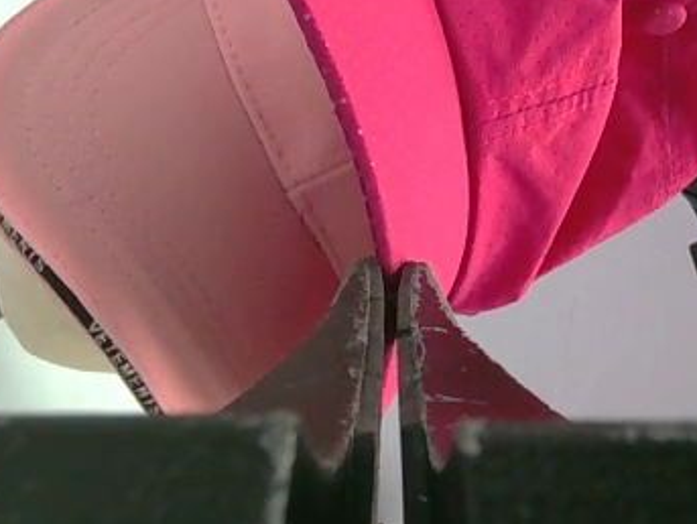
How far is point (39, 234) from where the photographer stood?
0.629 feet

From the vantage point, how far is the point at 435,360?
9.7 cm

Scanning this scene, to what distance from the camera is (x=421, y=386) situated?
8.8 cm

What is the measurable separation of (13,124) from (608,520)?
19.3 cm

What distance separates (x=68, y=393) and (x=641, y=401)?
49.6 centimetres

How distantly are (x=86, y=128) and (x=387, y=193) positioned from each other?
0.090 metres

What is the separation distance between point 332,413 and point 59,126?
142mm

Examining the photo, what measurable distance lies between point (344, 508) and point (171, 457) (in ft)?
0.055

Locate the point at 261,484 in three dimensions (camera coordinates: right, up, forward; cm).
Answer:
(-0.4, -1.0, 3.6)

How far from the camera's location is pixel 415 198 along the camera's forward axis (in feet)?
0.495

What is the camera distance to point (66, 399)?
60.9 cm

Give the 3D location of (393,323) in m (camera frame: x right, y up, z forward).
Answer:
(0.007, -0.009, 0.122)

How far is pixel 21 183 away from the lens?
0.194 m

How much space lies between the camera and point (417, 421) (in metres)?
0.079

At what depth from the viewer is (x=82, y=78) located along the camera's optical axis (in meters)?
0.198

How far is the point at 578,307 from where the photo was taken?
29.18 inches

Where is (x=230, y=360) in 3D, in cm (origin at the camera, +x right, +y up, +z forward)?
(-2.8, -2.3, 19.4)

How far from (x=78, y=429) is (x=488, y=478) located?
0.059ft
